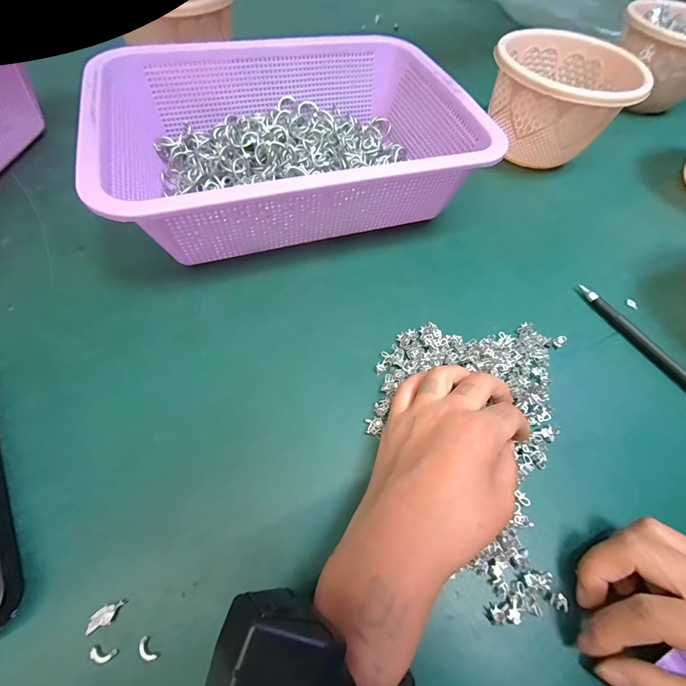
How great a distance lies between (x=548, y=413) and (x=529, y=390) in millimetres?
20

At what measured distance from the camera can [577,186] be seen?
0.360 meters

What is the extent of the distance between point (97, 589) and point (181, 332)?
15.4cm

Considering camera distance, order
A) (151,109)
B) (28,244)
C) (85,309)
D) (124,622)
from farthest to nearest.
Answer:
1. (151,109)
2. (28,244)
3. (85,309)
4. (124,622)

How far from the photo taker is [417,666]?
0.158m

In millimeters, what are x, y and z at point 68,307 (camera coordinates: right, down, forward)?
(-210, -28, 246)

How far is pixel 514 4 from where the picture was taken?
23.84 inches

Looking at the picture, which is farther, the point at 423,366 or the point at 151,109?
the point at 151,109

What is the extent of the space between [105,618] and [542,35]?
0.620 m

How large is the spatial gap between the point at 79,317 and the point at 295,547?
22.6 cm

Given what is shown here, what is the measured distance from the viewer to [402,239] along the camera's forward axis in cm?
30.3

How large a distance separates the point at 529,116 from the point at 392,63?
0.148m

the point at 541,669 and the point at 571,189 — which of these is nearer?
the point at 541,669

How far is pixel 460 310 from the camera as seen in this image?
0.269 meters

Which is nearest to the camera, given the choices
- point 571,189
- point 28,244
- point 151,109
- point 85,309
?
point 85,309

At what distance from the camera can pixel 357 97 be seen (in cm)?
35.5

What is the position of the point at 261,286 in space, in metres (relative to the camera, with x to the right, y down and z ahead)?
(-0.067, -0.046, 0.263)

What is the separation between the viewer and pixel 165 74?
29.4cm

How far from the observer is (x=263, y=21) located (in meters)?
0.637

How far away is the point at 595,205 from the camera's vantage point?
1.116ft

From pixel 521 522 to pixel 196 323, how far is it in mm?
252

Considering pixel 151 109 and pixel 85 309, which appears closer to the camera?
pixel 85 309

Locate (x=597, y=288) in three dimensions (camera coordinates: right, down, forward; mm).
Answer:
(228, -49, 287)
